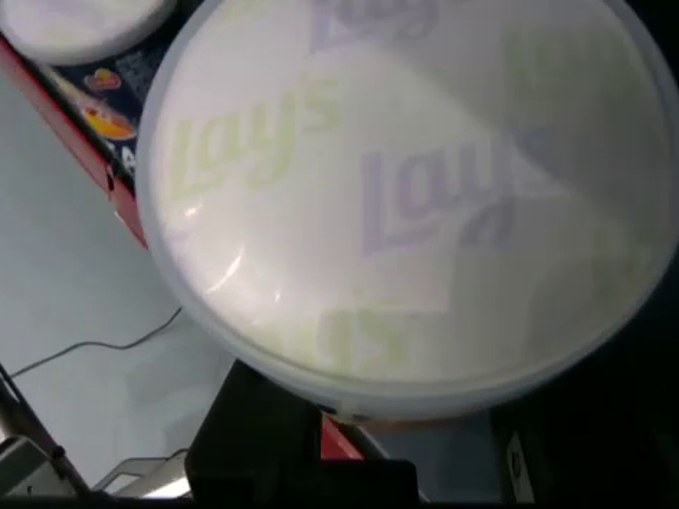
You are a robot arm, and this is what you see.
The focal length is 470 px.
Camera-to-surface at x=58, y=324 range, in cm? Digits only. 135
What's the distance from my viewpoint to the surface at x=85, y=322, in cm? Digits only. 135
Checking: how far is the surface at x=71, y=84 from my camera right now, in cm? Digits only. 19
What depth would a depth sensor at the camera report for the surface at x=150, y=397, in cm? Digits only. 126
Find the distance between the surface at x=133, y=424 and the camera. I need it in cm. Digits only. 124
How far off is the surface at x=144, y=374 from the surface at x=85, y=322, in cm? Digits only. 24
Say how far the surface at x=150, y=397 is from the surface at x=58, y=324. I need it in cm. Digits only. 35
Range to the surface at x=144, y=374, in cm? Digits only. 128
